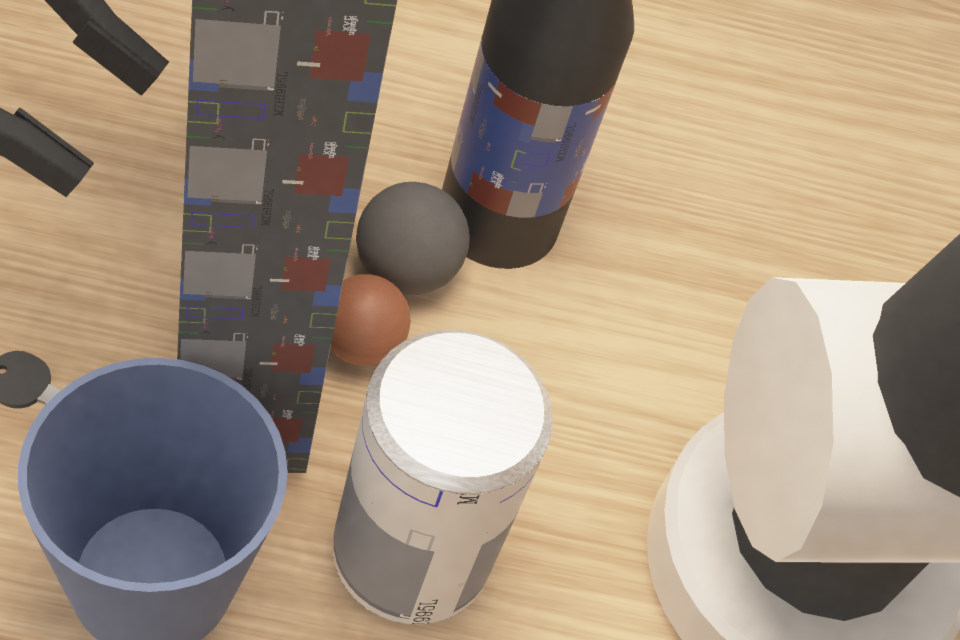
The ball at (x=413, y=237) lies at a distance from the can at (x=438, y=473) of about 17.3 cm.
The depth of the spot at (x=479, y=72) exceeds that of the can at (x=438, y=473) by 12.9 cm.
The camera is separated from the key at (x=24, y=380) by 63.7 cm.
The z-distance from the camera to the cup at (x=152, y=495) is 60.8 cm.
From the lens, the ball at (x=413, y=237) is about 66.2 cm away.
The camera is separated from the spot at (x=822, y=601) by 59.7 cm.
Between the spot at (x=127, y=441) and the spot at (x=795, y=158), the object deeper in the scene is the spot at (x=795, y=158).
